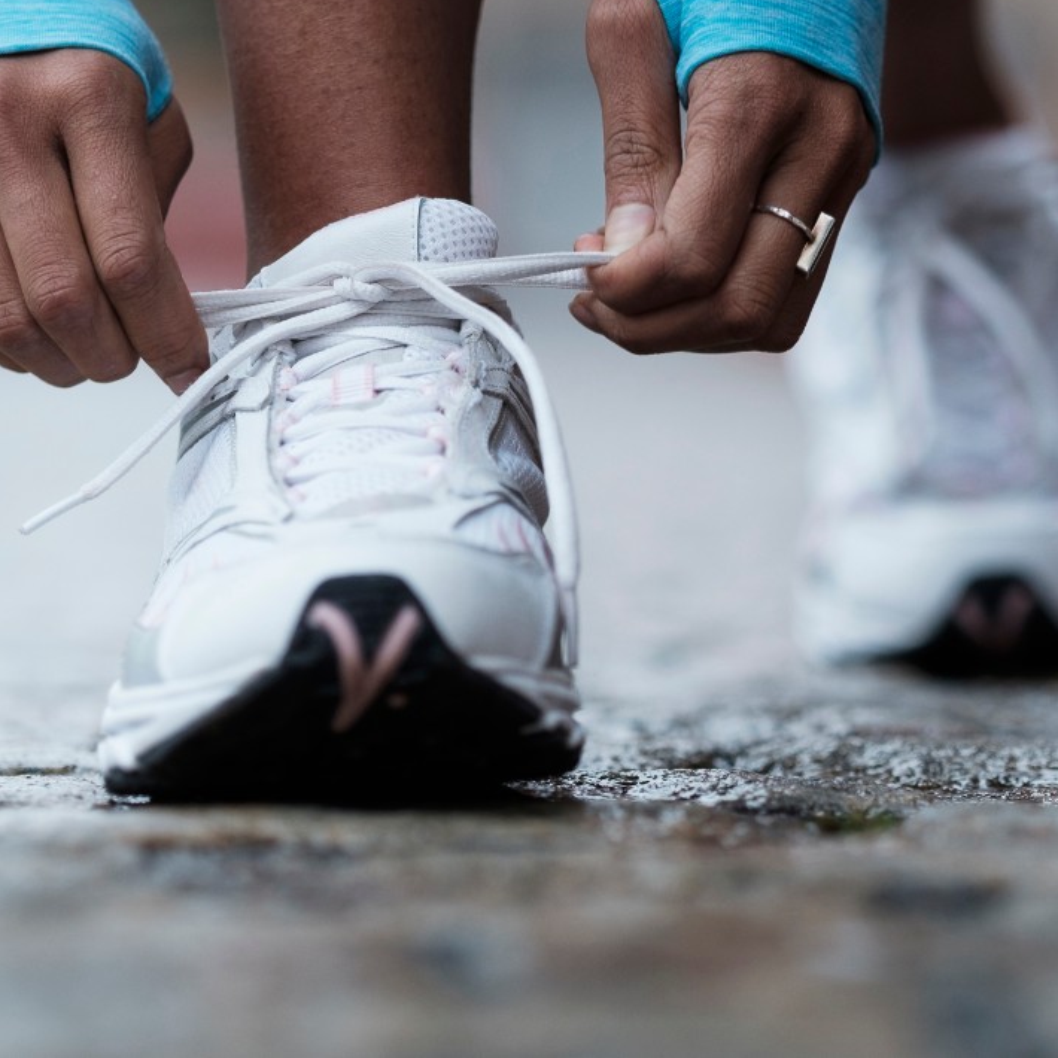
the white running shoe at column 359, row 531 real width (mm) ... 102
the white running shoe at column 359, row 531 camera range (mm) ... 607
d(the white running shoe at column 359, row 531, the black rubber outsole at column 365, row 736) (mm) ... 45
